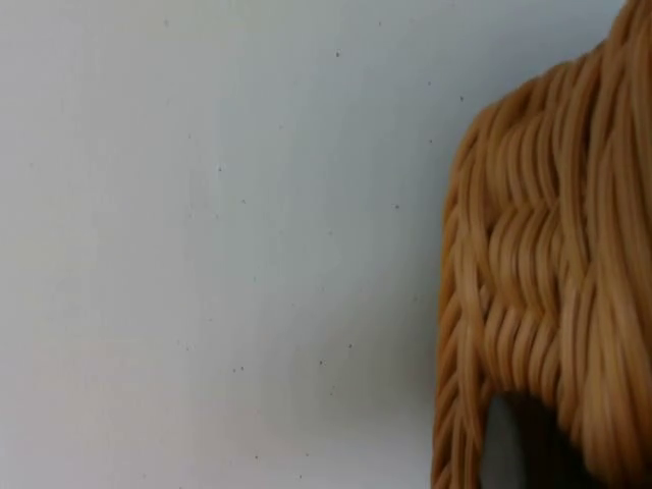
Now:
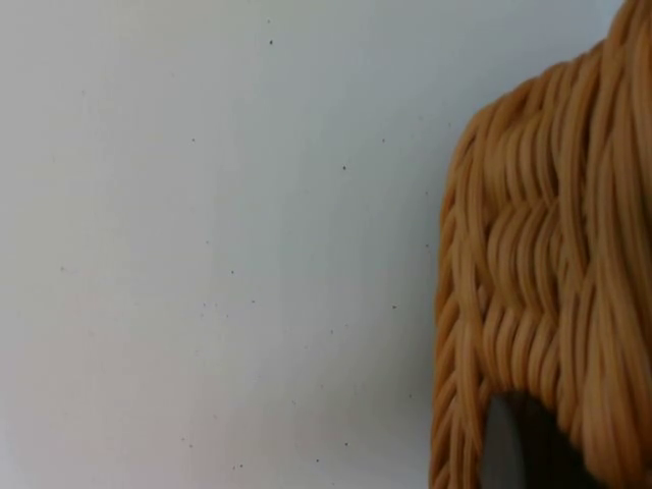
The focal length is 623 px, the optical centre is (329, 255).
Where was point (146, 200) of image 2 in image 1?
[117, 83]
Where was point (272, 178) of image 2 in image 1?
[257, 59]
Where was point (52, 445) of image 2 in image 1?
[38, 349]
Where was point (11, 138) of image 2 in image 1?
out of view
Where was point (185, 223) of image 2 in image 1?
[163, 110]
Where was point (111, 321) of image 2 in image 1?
[90, 218]
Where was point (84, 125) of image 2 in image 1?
out of view
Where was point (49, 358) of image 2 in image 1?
[25, 257]
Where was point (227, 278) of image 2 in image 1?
[214, 171]
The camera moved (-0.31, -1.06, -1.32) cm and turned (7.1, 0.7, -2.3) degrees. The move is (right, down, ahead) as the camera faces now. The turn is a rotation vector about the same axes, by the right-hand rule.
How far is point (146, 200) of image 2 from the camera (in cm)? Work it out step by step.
Match in image 1: (117, 83)
Lens distortion: small
Without the rotation = (117, 83) rotated by (-7.1, -0.7, 2.3) degrees = (120, 155)
Disparity in y = 155 - 200 = -45 px
Pixels from centre = 155 - 255 = -100 px
Depth = (focal length * move down - pixels from centre * move ahead) / disparity = (623 * (-1.06) - (-100) * (-1.32)) / (-45) = (-660.38 - 132) / (-45) = -792.38 / (-45) = 17.6 cm
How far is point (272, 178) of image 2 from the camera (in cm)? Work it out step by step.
Match in image 1: (257, 59)
Lens distortion: small
Without the rotation = (257, 59) rotated by (-7.1, -0.7, 2.3) degrees = (258, 138)
Disparity in y = 138 - 178 = -40 px
Pixels from centre = 138 - 255 = -117 px
Depth = (focal length * move down - pixels from centre * move ahead) / disparity = (623 * (-1.06) - (-117) * (-1.32)) / (-40) = (-660.38 - 154.44) / (-40) = -814.82 / (-40) = 20.4 cm
